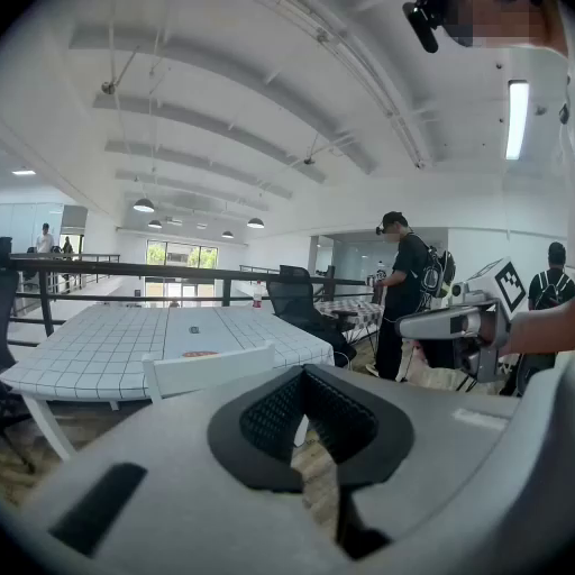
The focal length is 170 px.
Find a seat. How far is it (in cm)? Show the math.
Position in the image: (291, 300)
Edge pixels: (280, 279), (349, 362)
Size in pixels = sqrt((349 - 280)^2 + (362 - 279)^2) = 108 px
Real size: about 90.8 cm
Distance from the camera = focal length * real size / size in pixels = 170 * 90.8 / 108 = 142.9 cm
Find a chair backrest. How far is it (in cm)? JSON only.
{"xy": [170, 377], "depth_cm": 33.7}
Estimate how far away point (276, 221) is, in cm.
575.2
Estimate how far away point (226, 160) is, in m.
3.496
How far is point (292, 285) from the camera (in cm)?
158.9
